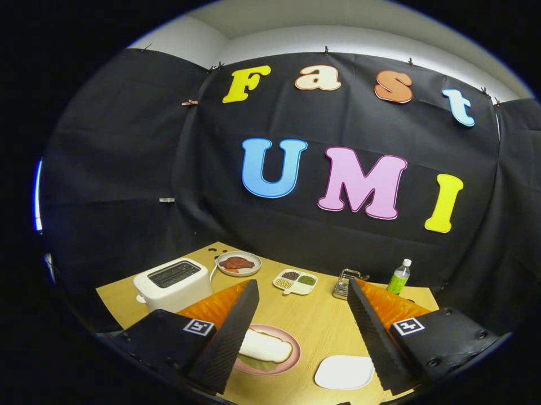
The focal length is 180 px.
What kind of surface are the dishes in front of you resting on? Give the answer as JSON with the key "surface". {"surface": "light wood-coloured table"}
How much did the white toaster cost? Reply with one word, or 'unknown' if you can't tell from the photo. Unknown
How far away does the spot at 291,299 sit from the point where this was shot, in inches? 21.5 inches
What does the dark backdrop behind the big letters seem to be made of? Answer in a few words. Black fabric
